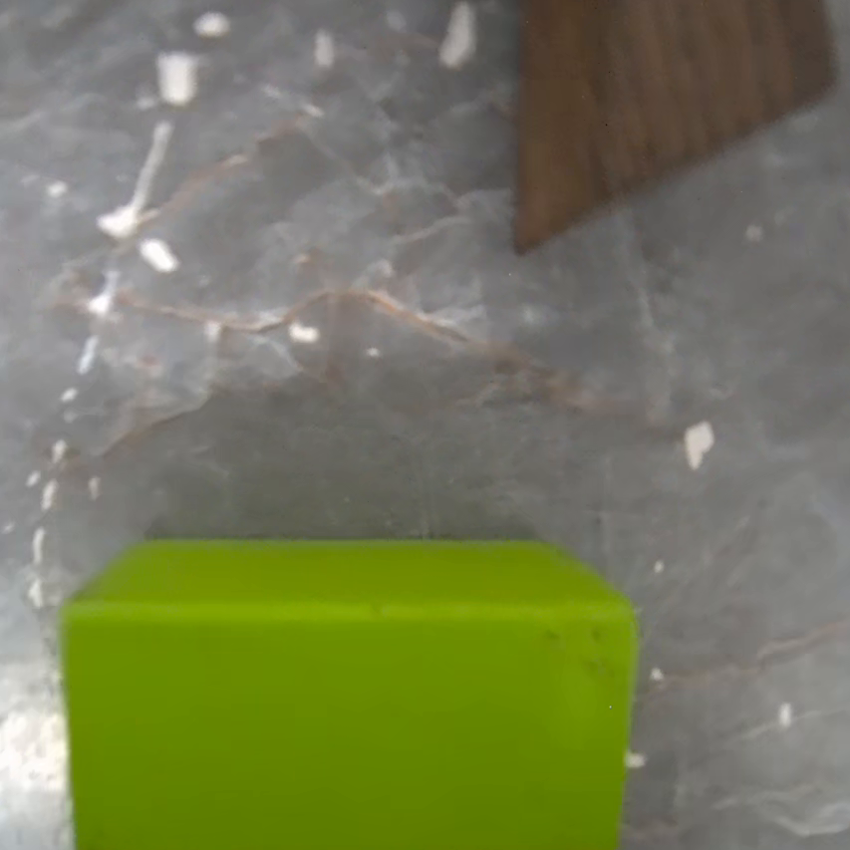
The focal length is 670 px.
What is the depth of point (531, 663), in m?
0.071
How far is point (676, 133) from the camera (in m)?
0.062
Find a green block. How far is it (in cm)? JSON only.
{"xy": [339, 707], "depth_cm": 7.0}
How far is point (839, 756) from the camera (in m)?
0.110
